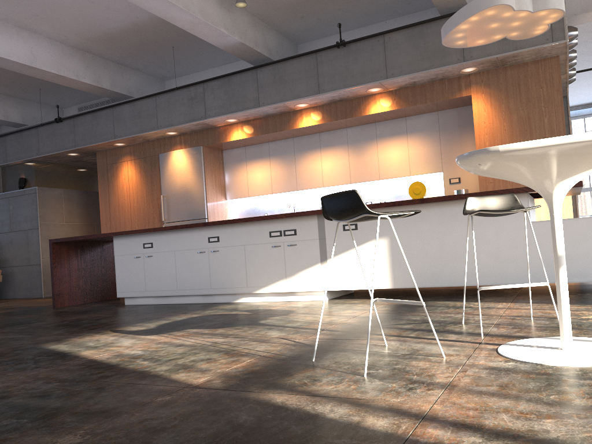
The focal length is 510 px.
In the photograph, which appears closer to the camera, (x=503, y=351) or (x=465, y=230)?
(x=503, y=351)

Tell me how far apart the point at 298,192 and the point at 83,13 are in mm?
4103

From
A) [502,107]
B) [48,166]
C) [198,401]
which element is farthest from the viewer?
[48,166]

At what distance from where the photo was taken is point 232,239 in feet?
19.5

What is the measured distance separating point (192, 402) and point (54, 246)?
607cm

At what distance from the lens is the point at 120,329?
4.34m

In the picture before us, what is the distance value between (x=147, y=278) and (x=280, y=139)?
3.38 m

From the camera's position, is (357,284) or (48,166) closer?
(357,284)

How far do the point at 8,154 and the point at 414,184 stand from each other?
8.15 metres

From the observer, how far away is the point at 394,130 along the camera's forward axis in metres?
7.82

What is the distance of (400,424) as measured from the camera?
1.61 meters

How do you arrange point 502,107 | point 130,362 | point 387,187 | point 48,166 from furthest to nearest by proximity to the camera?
1. point 48,166
2. point 387,187
3. point 502,107
4. point 130,362

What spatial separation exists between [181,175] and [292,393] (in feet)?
24.3

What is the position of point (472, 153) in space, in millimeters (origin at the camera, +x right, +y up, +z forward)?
(677, 350, 2249)

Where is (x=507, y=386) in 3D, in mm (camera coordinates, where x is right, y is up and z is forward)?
(714, -575, 1921)

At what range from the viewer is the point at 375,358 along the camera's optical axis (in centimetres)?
254

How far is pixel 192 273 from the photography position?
619cm

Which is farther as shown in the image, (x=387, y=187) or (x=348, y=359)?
(x=387, y=187)

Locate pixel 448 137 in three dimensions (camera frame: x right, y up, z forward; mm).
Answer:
(1903, 1399, 7467)

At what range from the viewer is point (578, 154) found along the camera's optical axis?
6.92 ft

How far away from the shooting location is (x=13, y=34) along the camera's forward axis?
7.13 meters

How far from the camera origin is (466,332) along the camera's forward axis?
3.07 meters

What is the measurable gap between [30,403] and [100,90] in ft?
24.7
